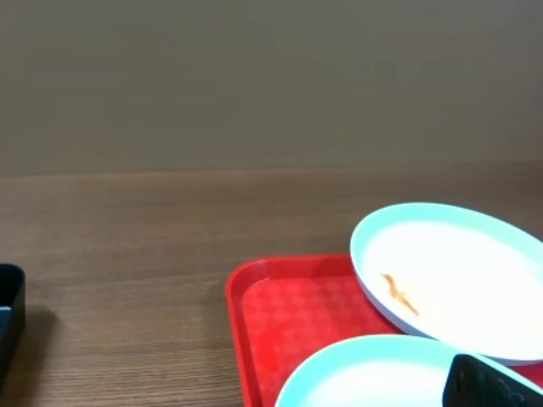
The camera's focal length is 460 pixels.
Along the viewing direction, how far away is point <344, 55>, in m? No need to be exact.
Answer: 0.59 m.
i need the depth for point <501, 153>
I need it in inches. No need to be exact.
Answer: 28 in.
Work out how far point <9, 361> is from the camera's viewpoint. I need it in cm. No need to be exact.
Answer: 30 cm.
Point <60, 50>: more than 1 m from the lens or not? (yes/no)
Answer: No.
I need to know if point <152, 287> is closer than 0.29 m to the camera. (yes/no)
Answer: No.
